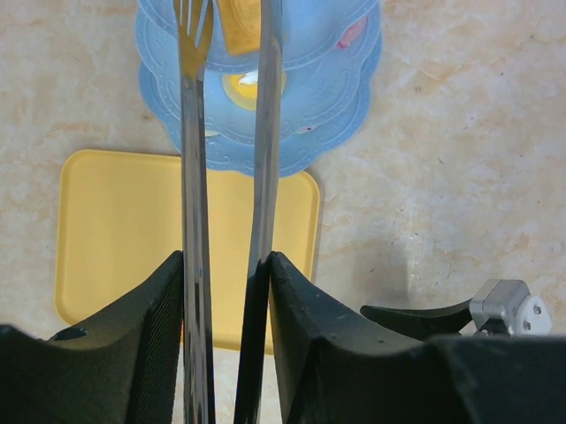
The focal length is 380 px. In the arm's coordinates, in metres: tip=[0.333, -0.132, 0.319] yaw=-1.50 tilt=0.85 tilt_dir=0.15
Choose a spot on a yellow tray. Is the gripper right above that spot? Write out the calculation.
Yellow tray: pixel (120, 212)
Going straight down, the gripper lands at: (251, 223)
Gap right in the picture ≈ -0.157 m
Gap up in the picture ≈ 0.013 m
Picture right, in the arm's axes = (cos(yaw), sin(yaw)) = (cos(-1.50), sin(-1.50)) = (0.071, -0.997)
Picture up, in the arm's axes = (-sin(yaw), cos(yaw)) = (0.997, 0.071)
Move = gap right × picture right + gap up × picture up = -0.157 × (0.071, -0.997) + 0.013 × (0.997, 0.071) = (0.002, 0.157) m
New position = tip + move = (0.333, -0.132) + (0.002, 0.157) = (0.335, 0.025) m
Distance to move = √(0.002² + 0.157²) = 0.157 m
Lined up (within 0.02 m)? 0.157 ≥ 0.02, so no
